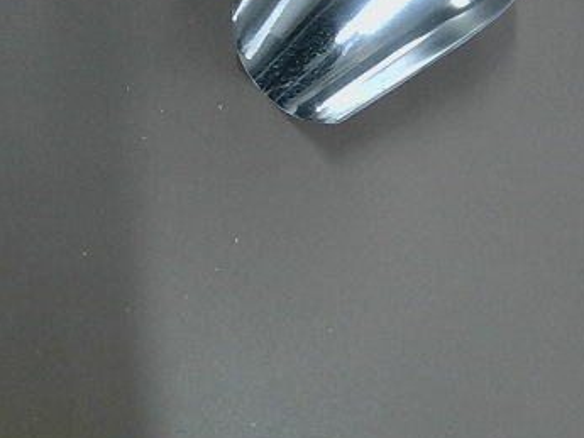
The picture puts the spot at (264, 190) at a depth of 369 millimeters.
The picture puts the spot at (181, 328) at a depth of 373 millimeters.
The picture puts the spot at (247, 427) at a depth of 377 millimeters.
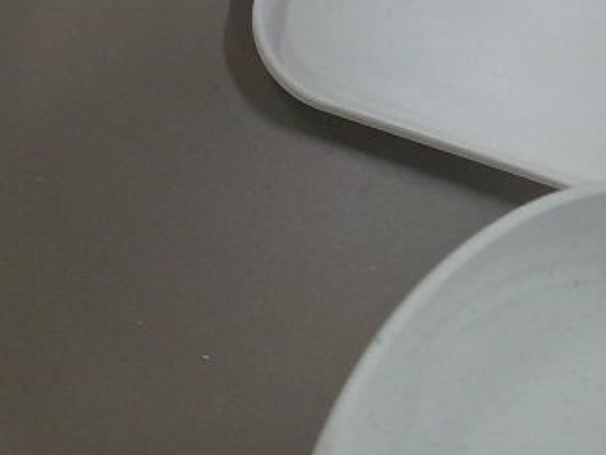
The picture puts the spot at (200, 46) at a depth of 314 millimeters.
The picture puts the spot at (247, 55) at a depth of 319 millimeters.
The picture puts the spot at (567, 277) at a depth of 194 millimeters.
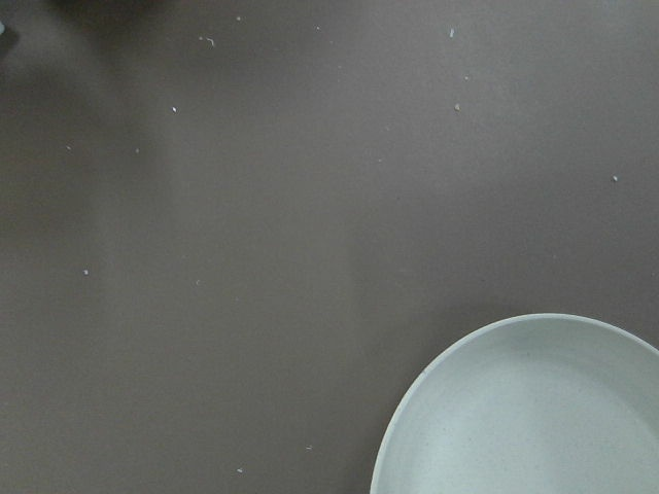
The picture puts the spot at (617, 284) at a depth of 290 millimeters.
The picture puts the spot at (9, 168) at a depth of 272 millimeters.
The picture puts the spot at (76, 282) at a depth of 258 millimeters.
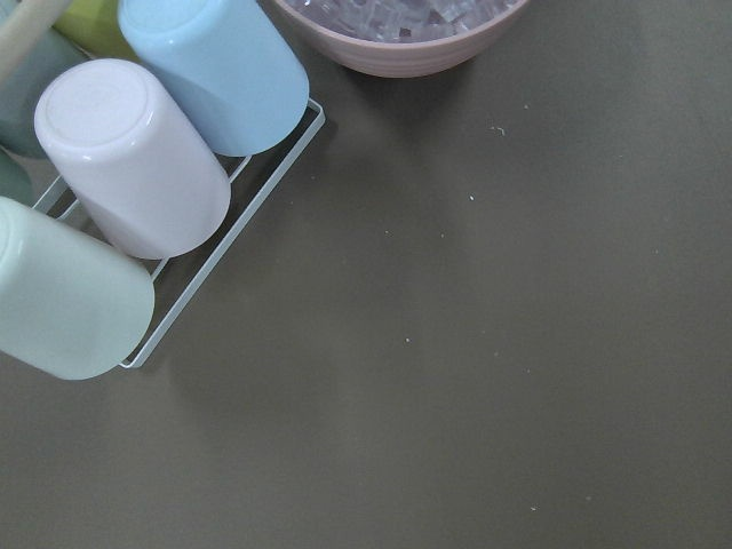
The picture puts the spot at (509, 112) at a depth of 383 millimeters.
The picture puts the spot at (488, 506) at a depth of 341 millimeters.
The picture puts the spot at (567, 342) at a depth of 355 millimeters.
